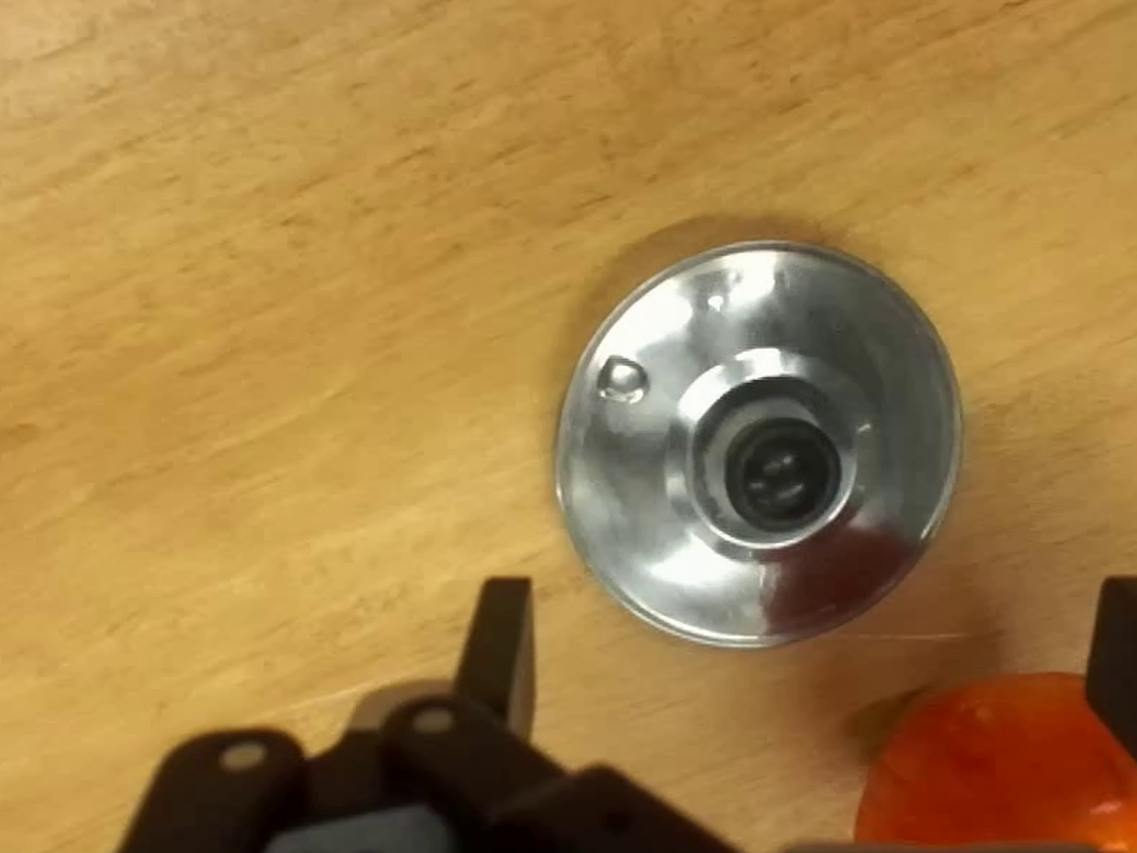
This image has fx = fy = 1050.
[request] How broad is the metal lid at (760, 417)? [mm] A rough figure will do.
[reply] 90 millimetres, roughly.
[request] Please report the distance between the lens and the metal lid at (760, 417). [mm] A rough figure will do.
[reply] Maybe 226 millimetres.
